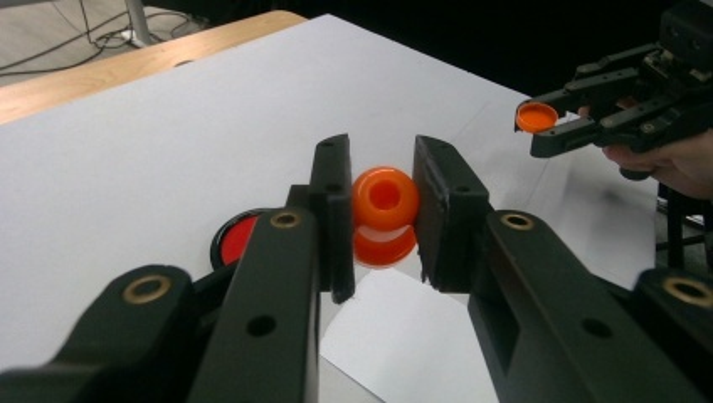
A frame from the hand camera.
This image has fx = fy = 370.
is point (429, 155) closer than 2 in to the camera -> No.
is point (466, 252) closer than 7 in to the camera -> Yes.
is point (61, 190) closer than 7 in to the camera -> No.
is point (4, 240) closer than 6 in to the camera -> No.
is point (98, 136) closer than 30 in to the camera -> Yes.
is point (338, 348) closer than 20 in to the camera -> Yes.
